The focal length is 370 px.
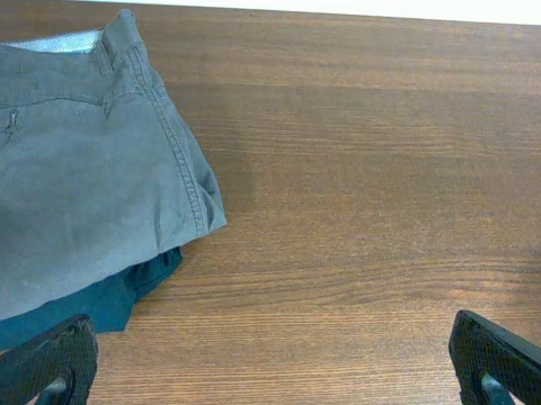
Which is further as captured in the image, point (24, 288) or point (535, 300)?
point (535, 300)

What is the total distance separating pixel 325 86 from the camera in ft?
1.55

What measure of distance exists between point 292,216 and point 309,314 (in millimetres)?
101

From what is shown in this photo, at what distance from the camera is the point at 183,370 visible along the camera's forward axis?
12.22 inches

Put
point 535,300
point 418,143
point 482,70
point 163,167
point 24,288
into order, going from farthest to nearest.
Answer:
1. point 482,70
2. point 418,143
3. point 535,300
4. point 163,167
5. point 24,288

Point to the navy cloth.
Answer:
(85, 309)

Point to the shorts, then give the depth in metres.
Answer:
[40, 181], 0.280 metres

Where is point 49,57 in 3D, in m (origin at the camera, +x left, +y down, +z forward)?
(0.215, -0.141, 0.356)

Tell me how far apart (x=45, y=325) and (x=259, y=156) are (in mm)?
255

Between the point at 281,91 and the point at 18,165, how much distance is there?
0.29m

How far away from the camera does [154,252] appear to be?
0.29 meters

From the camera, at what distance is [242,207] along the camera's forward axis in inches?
15.12

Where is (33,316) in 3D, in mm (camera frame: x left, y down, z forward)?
(178, 86, 275)

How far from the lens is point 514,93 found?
49.4 centimetres

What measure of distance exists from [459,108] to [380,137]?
0.419ft

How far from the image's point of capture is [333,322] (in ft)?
1.11

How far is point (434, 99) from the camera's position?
478mm

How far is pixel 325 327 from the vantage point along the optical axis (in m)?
0.34

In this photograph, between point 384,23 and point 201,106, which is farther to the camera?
point 384,23
